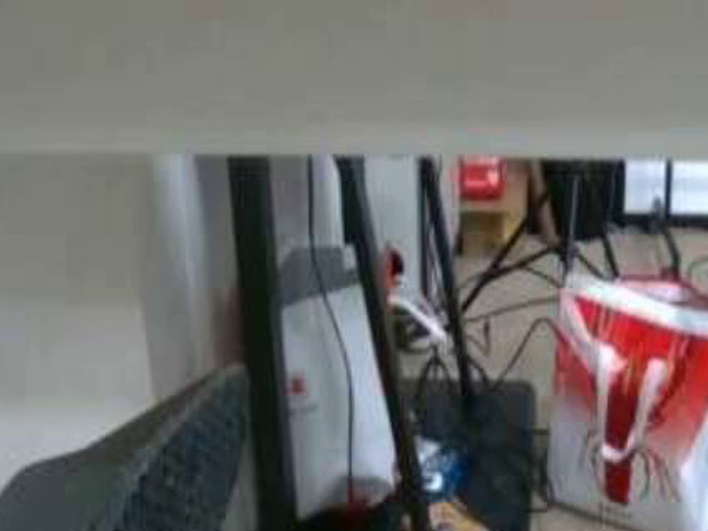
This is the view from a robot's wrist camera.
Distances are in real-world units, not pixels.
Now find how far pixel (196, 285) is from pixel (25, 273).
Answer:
about 7.6 inches
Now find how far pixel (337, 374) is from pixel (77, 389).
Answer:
about 13.4 inches
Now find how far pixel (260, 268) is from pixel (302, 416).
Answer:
about 8.0 inches
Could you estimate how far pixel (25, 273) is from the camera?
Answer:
about 39.3 inches
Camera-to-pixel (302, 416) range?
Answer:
about 46.7 inches
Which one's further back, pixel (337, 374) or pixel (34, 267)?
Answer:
pixel (337, 374)
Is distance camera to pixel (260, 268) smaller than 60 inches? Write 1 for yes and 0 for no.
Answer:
1
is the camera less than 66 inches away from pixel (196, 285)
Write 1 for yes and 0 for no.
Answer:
1
